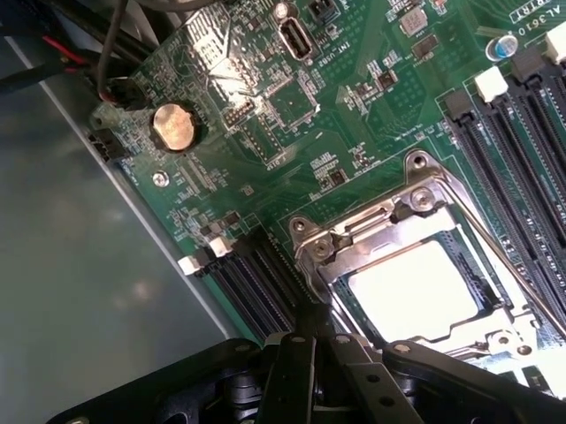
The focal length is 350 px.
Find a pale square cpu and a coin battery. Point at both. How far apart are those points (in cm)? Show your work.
Pale square cpu: at (415, 286), depth ≈ 14.2 cm
Coin battery: at (172, 125), depth ≈ 14.9 cm
Difference in the image plane ≈ 12.2 cm
Depth difference = 14.9 − 14.2 = 0.7 cm
Straight-line distance = √(difference in the image plane² + depth difference²) = √(12.2² + 0.7²) = 12.2 cm
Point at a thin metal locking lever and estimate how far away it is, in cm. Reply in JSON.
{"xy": [485, 232], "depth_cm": 11.7}
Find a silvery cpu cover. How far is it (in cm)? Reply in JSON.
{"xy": [371, 231], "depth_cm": 14.0}
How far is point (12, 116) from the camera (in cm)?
13.8
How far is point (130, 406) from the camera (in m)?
0.076
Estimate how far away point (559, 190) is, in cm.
12.1
